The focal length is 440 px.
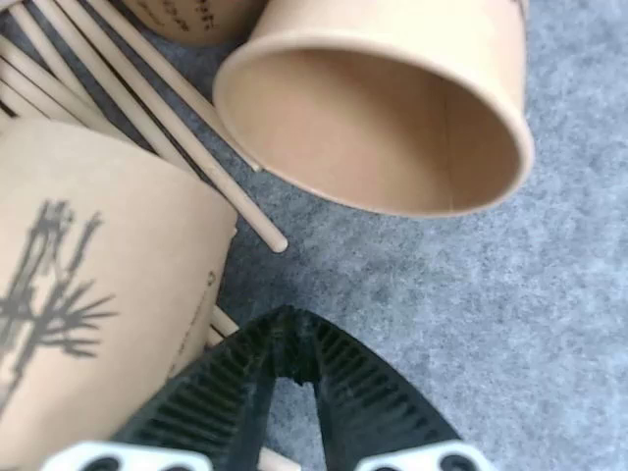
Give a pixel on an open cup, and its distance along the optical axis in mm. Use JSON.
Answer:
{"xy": [383, 109], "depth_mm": 135}

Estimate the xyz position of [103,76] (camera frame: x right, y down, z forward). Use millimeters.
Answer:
(-73, -53, 146)

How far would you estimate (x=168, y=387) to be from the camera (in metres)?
0.093

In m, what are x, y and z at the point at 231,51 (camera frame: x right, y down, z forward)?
(-0.032, -0.062, 0.149)

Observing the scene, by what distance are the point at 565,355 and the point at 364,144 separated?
8.6 centimetres

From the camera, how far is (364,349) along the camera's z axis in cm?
10.6

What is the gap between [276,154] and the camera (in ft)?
0.420

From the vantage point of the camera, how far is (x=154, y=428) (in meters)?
0.082

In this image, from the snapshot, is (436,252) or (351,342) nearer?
(351,342)

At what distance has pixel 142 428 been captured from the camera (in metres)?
0.082

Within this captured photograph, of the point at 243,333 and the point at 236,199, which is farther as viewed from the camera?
the point at 236,199

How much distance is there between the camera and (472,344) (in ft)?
0.434

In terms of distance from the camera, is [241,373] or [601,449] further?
[601,449]

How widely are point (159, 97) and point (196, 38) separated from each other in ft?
0.074

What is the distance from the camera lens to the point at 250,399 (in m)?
0.092

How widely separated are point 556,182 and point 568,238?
1.8 cm

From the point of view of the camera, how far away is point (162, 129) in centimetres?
14.5
